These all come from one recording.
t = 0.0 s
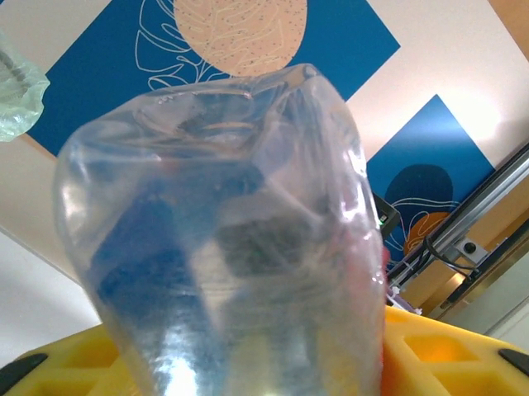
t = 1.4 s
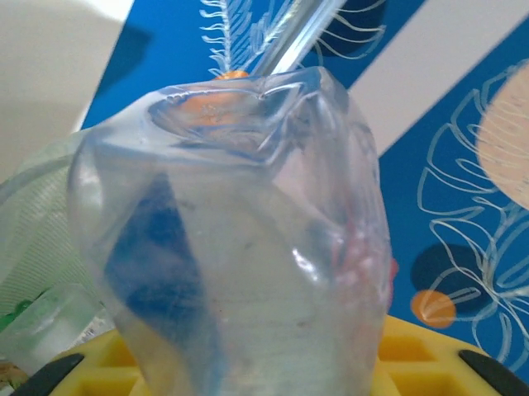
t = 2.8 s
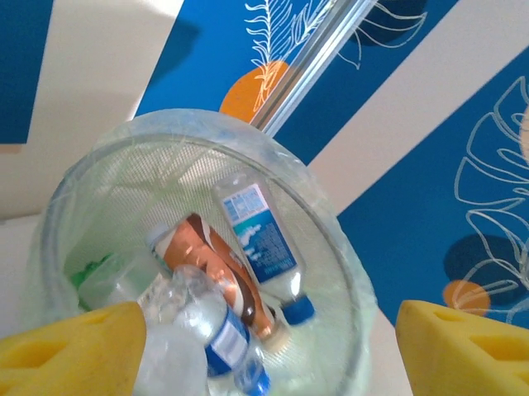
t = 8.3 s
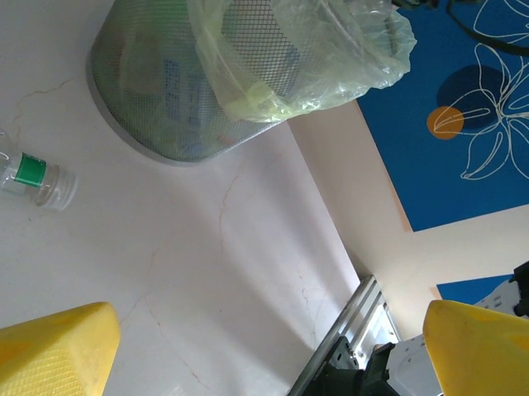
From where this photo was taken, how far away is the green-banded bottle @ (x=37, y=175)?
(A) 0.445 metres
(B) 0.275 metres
B
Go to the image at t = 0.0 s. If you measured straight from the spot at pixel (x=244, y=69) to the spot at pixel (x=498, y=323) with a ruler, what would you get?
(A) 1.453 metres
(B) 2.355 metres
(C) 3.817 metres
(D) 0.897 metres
B
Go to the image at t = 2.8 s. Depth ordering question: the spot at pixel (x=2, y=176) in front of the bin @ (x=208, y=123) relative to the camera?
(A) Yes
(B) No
B
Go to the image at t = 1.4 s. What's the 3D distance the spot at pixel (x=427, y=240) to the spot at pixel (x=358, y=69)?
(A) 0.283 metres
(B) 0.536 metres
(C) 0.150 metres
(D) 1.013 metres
A
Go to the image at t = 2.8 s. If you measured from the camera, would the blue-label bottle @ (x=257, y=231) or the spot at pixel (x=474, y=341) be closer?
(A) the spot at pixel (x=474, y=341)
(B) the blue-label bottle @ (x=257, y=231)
A
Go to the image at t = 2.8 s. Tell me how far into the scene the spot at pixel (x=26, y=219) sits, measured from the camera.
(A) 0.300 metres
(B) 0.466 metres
B
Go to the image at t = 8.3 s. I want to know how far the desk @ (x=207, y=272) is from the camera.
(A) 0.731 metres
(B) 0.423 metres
B
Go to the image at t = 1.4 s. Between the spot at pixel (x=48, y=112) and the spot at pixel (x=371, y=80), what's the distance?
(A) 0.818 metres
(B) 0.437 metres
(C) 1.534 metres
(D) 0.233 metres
B
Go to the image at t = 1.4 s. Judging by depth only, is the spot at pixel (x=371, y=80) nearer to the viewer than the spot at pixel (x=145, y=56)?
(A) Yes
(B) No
B
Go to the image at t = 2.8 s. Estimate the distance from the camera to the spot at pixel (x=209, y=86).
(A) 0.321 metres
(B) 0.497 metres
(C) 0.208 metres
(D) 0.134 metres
B
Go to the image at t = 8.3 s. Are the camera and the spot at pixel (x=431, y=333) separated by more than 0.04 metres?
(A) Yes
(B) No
A
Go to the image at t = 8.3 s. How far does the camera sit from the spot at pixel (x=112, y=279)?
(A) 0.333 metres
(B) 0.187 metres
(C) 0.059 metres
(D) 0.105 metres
A
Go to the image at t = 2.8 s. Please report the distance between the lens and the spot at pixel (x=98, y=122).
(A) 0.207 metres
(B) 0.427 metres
B
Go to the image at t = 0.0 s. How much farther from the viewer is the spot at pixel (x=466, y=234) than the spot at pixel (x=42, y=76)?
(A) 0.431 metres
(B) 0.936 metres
A
